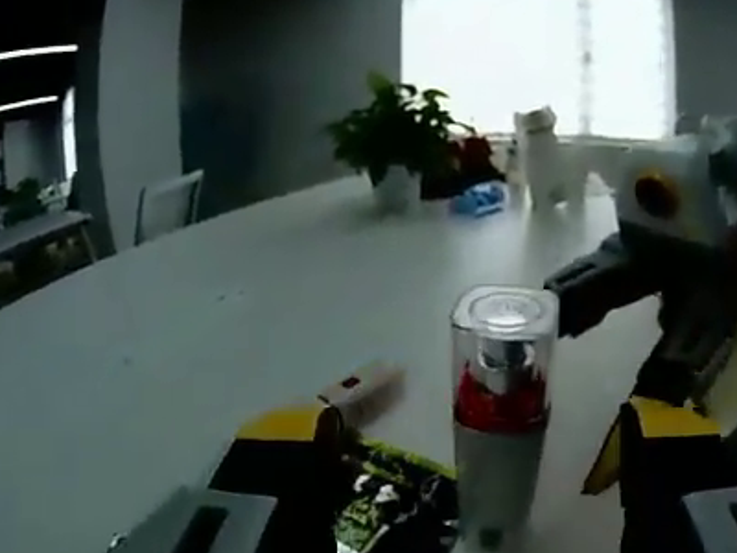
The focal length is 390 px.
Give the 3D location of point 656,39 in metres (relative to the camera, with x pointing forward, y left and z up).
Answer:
(1.459, -1.568, 1.361)

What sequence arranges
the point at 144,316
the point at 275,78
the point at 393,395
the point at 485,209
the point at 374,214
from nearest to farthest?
the point at 393,395 → the point at 144,316 → the point at 485,209 → the point at 374,214 → the point at 275,78

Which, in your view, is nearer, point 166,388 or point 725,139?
point 725,139

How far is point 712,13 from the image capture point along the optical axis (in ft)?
3.784

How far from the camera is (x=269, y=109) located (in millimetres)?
2658

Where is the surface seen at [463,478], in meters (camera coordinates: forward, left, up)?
(0.158, -0.038, -0.093)

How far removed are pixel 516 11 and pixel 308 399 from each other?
2.386 meters

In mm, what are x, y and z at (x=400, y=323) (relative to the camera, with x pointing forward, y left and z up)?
(467, -38, -56)

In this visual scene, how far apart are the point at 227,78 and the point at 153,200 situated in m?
2.242

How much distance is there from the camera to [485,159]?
1.448 metres

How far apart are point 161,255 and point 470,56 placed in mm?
2063

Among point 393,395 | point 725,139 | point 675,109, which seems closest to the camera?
point 725,139

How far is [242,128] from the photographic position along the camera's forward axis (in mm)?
2820

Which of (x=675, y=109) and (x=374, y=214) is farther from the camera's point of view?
(x=675, y=109)

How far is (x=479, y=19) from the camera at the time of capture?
1.925 metres

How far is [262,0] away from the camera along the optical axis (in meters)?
2.395

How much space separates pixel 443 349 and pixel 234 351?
0.242m

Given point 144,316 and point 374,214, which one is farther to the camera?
point 374,214

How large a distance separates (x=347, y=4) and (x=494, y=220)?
216.3 centimetres

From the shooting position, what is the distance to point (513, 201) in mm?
1049

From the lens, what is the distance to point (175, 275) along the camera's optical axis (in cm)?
70.5

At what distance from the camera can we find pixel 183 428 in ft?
1.036

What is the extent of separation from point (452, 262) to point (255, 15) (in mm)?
2883
